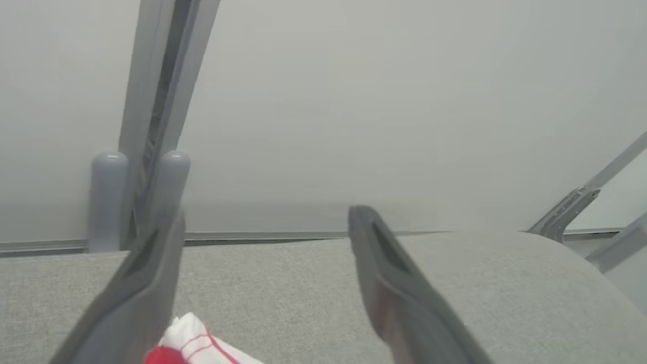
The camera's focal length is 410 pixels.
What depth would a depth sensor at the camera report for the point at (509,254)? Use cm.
around 38.7 cm
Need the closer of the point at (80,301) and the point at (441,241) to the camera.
the point at (80,301)
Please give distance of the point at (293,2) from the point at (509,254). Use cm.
around 29.5 cm
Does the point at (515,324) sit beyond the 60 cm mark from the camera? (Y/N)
N
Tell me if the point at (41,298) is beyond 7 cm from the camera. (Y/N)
Y
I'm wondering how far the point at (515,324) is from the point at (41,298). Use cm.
around 30.5 cm
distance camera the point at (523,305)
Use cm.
around 33.5 cm
